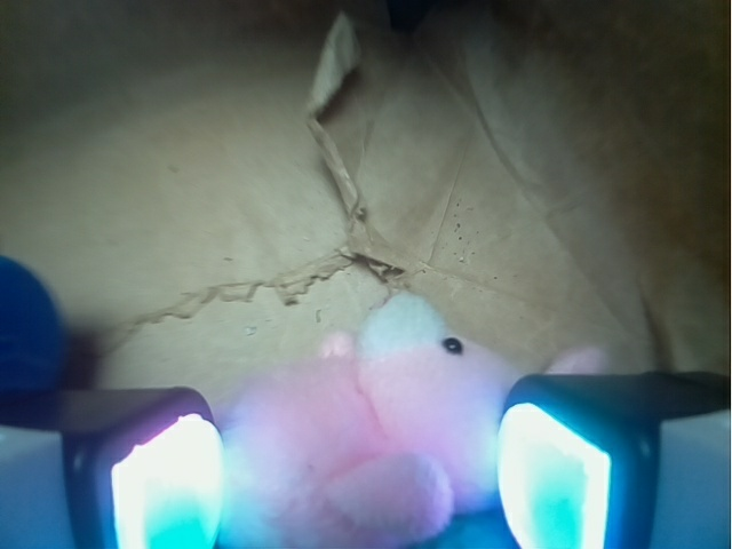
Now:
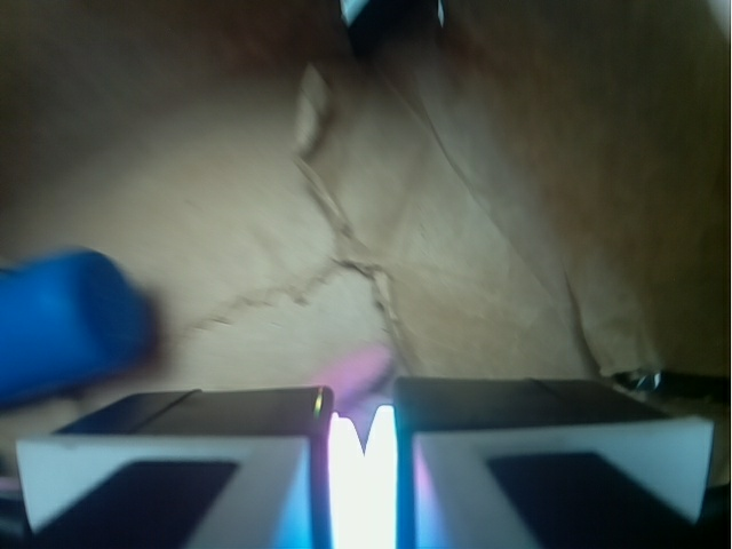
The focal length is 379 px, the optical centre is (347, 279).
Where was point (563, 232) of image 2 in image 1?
[642, 247]
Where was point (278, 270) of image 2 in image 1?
[268, 259]
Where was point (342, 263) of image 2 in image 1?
[352, 257]
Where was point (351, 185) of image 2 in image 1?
[374, 166]
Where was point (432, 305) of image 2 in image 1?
[467, 326]
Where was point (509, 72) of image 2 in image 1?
[582, 42]
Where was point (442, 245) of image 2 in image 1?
[482, 251]
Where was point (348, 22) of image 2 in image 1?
out of view
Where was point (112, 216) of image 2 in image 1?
[76, 174]
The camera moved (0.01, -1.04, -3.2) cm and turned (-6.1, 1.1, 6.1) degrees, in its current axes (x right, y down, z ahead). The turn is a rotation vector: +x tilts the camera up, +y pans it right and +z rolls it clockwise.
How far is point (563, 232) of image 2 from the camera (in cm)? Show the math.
Same point in image 1: (642, 247)
Lens distortion: too large to triangulate
Depth by eye ≈ 12.5 cm
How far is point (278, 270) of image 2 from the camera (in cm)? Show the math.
Same point in image 1: (268, 259)
Lens distortion: small
Without the rotation = (268, 259) rotated by (6.1, -1.1, -6.1) degrees = (256, 227)
Parallax in y = 227 - 270 = -43 px
Pixels from centre = 227 - 279 = -52 px
Depth = (focal length · move down - pixels from centre · move ahead) / parallax = (379 · (-1.04) - (-52) · (-3.2)) / (-43) = (-394.16 - 166.4) / (-43) = -560.56 / (-43) = 13.0 cm
